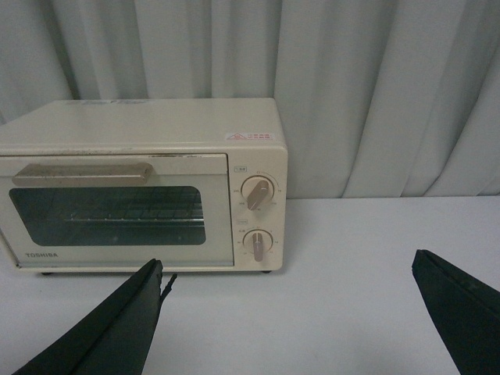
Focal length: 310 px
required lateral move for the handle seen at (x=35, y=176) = left
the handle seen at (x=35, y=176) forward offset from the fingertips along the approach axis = 19.7 cm
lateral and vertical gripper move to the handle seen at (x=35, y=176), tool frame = 22.3 cm to the left, then 7.1 cm down
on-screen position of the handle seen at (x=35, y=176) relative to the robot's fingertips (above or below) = above
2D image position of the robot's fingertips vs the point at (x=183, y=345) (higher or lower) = higher
